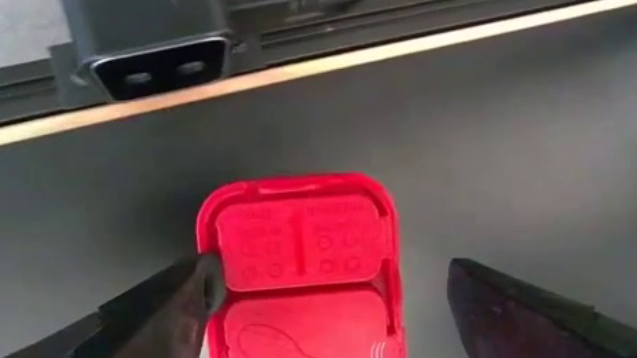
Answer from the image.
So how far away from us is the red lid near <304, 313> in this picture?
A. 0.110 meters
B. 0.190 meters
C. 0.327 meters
A
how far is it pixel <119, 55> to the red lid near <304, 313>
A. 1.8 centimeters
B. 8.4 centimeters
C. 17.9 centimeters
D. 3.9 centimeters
B
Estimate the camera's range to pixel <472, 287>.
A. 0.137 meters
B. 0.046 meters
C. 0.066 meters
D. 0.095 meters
D
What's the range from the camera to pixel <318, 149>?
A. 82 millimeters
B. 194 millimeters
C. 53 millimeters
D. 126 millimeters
B
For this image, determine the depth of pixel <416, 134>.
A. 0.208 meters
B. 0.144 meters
A
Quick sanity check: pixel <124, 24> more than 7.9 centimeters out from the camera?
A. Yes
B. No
A
